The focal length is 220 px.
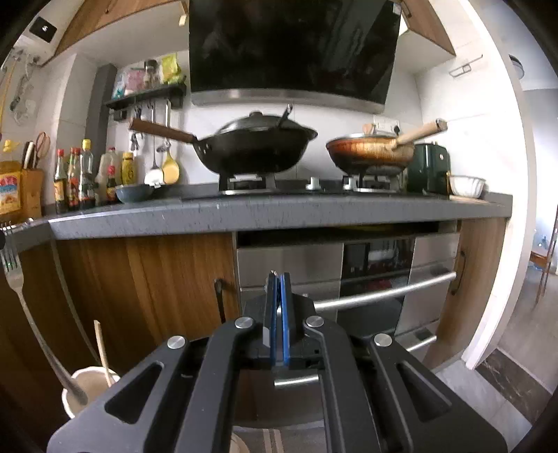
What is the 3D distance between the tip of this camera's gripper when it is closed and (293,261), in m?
0.264

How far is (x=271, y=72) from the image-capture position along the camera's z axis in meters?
0.704

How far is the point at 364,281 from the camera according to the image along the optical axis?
0.422 m

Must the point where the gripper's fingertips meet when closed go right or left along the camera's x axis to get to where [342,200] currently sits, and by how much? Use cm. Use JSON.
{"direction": "right", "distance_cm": 11.1}

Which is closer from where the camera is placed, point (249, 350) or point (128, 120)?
point (249, 350)

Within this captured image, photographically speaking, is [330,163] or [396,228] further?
[330,163]

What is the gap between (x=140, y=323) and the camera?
377mm

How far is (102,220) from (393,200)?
21.48 inches

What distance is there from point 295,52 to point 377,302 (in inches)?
35.90

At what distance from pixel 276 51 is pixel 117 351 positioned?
114.0 cm

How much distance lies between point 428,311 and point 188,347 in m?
0.660

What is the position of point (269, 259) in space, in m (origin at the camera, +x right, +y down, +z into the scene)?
(-0.013, 0.055, 0.384)

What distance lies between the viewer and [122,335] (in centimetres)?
37.7

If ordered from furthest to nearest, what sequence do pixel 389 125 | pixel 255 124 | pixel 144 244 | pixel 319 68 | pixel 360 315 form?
pixel 389 125 > pixel 319 68 > pixel 255 124 > pixel 360 315 > pixel 144 244

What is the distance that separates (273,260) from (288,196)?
0.429ft

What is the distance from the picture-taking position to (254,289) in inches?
15.45

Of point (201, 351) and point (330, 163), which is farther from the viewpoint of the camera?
point (330, 163)

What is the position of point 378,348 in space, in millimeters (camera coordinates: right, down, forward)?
(36, 42, 60)

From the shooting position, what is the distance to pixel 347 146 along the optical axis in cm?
59.0

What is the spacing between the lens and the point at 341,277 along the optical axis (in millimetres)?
411

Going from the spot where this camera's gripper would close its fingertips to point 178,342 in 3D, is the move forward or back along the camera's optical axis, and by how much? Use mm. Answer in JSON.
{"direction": "back", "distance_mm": 64}

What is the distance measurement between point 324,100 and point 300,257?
2.583ft

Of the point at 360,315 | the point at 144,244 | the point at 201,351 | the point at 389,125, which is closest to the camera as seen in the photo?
the point at 201,351

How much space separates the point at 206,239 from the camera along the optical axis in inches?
14.22

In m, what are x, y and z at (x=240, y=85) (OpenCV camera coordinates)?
(-0.149, -0.591, 0.736)

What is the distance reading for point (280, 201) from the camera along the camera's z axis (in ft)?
1.106

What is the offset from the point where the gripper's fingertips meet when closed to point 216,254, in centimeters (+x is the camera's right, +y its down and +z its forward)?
(-10.7, 0.9, 24.0)
